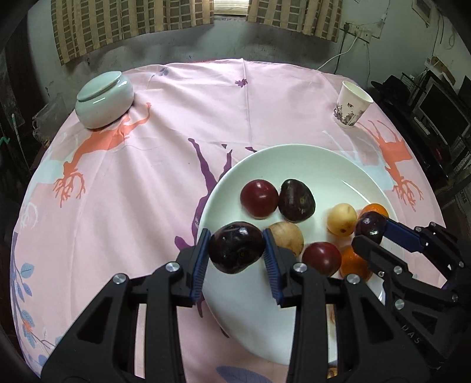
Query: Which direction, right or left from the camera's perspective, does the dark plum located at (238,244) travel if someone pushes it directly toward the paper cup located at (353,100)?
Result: right
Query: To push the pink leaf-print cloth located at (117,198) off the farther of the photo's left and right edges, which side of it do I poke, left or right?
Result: left
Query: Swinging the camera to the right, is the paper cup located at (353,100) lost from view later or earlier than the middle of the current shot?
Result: later
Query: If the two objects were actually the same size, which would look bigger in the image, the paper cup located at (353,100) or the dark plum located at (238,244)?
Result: the dark plum
